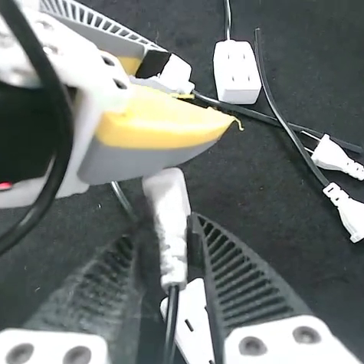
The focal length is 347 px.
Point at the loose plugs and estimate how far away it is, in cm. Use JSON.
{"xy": [336, 157], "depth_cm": 23.7}
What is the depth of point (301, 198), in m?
0.231
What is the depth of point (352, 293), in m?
0.205
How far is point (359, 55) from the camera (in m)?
0.301
